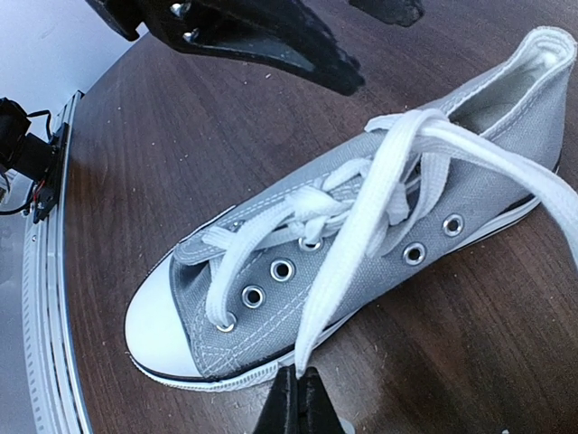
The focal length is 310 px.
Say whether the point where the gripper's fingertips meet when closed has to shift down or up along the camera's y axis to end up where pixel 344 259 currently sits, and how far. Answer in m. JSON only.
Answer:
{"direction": "up", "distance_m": 0.044}

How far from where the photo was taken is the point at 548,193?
0.160 ft

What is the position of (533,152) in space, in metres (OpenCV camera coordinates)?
(0.089, -0.023, 0.088)

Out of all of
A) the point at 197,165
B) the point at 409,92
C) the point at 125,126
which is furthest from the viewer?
the point at 125,126

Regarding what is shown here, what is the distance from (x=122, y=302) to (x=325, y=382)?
0.17 metres

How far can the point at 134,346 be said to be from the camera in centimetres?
13.4

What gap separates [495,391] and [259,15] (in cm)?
17.0

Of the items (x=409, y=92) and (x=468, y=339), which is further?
(x=409, y=92)

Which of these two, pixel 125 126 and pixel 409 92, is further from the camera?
pixel 125 126

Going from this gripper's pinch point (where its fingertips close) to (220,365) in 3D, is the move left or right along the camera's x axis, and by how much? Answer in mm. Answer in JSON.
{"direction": "left", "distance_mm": 33}

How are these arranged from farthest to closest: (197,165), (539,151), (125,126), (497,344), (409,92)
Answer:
1. (125,126)
2. (197,165)
3. (409,92)
4. (497,344)
5. (539,151)

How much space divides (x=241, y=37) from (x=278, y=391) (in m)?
0.12

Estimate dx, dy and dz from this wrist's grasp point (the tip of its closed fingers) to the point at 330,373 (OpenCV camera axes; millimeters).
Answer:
(17, 22, 42)

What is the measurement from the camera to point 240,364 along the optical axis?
11.9cm

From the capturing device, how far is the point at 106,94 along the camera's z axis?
40.1 cm

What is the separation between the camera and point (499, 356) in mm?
106

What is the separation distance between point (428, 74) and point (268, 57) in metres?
0.13

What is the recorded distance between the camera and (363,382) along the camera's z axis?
12.7 centimetres

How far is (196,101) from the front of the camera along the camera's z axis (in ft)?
0.87

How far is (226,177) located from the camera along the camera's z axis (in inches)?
8.29

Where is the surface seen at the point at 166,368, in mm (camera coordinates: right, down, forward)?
(-61, 74, 127)

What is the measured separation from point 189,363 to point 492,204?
0.14 metres

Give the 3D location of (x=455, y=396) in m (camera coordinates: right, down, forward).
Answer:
(0.073, 0.081, 0.107)

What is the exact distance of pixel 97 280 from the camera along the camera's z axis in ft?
0.77

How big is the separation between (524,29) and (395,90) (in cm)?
12.7

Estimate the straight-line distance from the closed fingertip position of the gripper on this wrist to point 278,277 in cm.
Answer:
4.0
